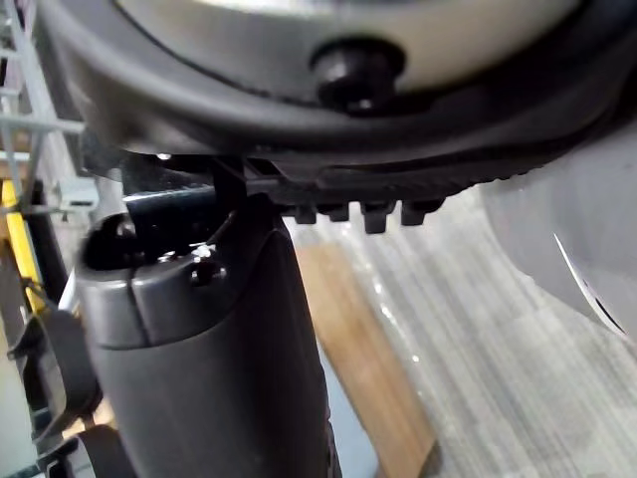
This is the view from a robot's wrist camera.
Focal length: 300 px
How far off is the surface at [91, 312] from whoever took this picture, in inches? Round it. Around 2 inches.
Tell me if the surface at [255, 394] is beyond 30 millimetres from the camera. yes
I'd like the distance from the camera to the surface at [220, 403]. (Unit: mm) Maybe 61 millimetres.
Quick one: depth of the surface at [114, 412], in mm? 65 millimetres from the camera.
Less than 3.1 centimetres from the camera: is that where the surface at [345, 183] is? no
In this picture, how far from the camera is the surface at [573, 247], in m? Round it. 0.14 metres from the camera.
